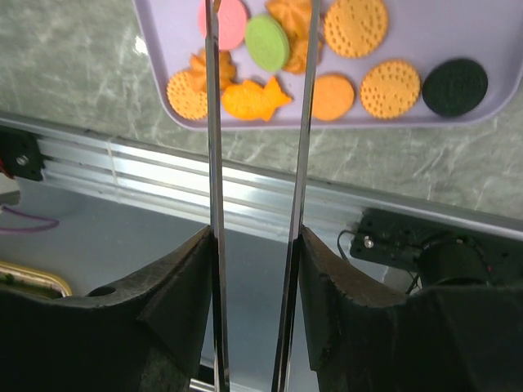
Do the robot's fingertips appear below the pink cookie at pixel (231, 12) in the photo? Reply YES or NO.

YES

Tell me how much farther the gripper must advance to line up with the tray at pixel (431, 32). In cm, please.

about 17.4 cm

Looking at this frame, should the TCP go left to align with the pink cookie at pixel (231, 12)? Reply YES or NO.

YES

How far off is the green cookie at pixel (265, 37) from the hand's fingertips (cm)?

about 18.0 cm

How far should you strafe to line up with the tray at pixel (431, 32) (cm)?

right: 13.1 cm

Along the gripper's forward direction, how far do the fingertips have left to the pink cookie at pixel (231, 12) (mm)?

about 204 mm

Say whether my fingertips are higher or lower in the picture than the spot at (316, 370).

higher

